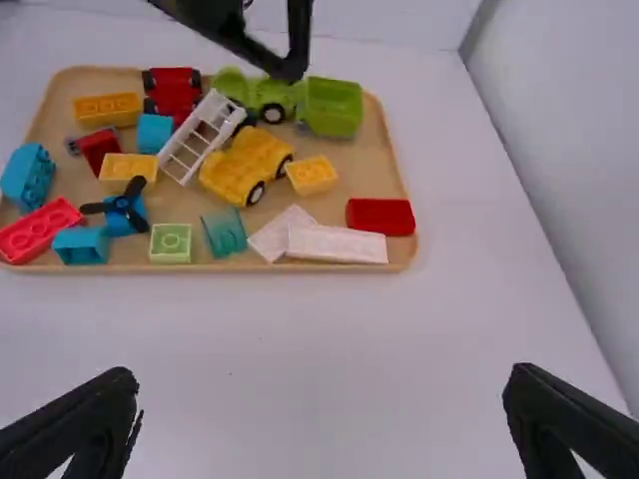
From the end effector fingertips to the small yellow block at (312, 175) it is 0.33 m.
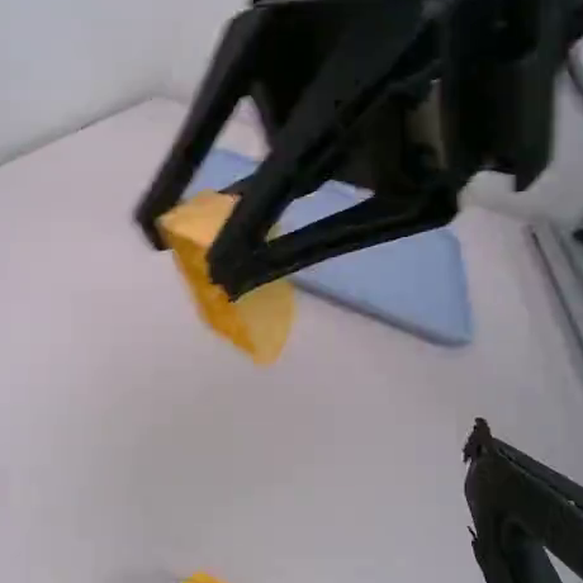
From the end effector fingertips to the small yellow block at (256, 321) it is 0.06 m.
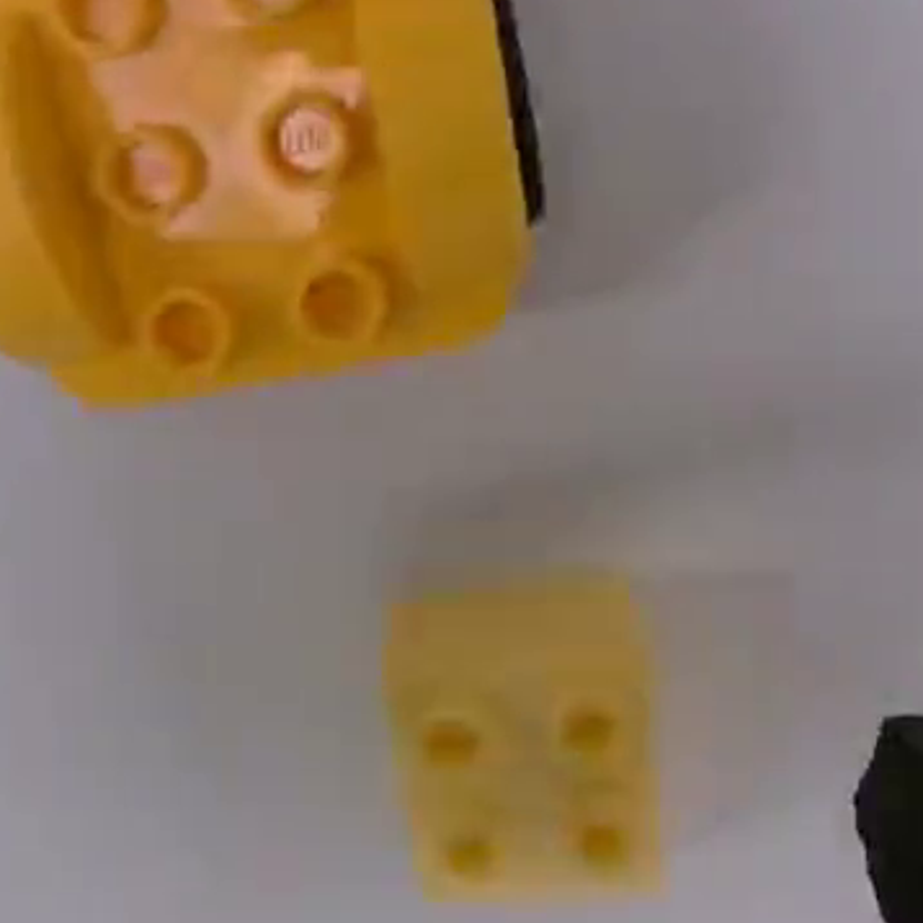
From the end effector fingertips to the block at (516, 679) it is 0.03 m.
